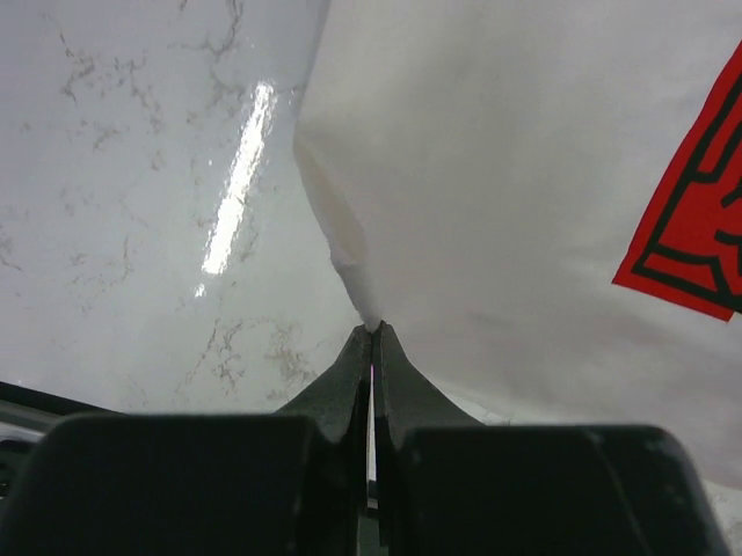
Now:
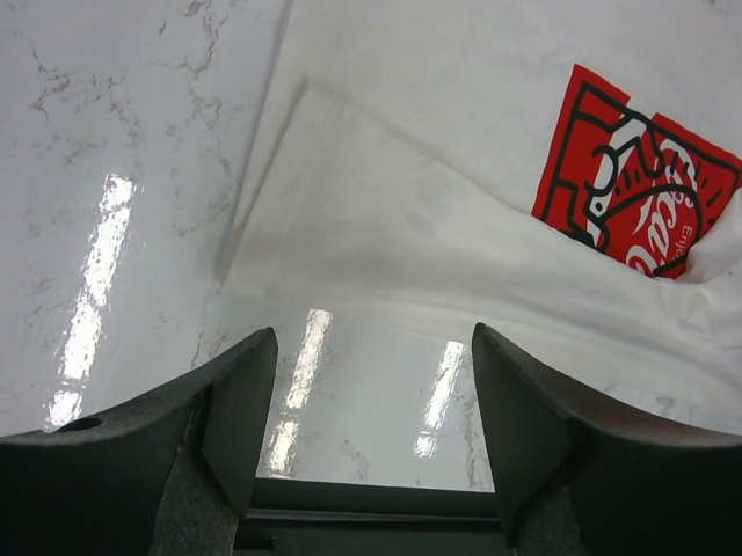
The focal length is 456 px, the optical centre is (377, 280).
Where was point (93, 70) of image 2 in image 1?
[115, 52]
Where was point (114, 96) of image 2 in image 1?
[135, 81]
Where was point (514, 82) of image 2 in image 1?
[627, 65]
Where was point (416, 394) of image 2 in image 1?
hidden
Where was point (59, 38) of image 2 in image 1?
[83, 19]
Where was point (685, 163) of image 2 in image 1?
out of view
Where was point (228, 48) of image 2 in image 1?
[254, 24]
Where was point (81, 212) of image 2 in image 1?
[108, 196]
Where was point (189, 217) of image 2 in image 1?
[208, 208]
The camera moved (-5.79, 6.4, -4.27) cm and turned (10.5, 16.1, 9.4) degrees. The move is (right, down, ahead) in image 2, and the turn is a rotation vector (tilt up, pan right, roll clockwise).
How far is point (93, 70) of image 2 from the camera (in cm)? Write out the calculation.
In image 1: (115, 52)
Lens distortion: small
Corrected for the turn = (115, 52) rotated by (-10.5, -16.1, -9.4) degrees = (-101, 170)
Shift in x = -101 − 93 = -194 px
Pixels from centre = -101 − 377 = -478 px
Depth = (focal length × move right − pixels from centre × move ahead) / shift = (456 × (-5.79) − (-478) × (-4.27)) / (-194) = (-2640.24 − 2041.06) / (-194) = -4681.3 / (-194) = 24.1 cm
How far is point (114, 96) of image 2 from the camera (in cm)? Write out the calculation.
In image 1: (135, 81)
Lens distortion: small
Corrected for the turn = (135, 81) rotated by (-10.5, -16.1, -9.4) degrees = (-71, 200)
Shift in x = -71 − 114 = -185 px
Pixels from centre = -71 − 377 = -448 px
Depth = (focal length × move right − pixels from centre × move ahead) / shift = (456 × (-5.79) − (-448) × (-4.27)) / (-185) = (-2640.24 − 1912.96) / (-185) = -4553.2 / (-185) = 24.6 cm
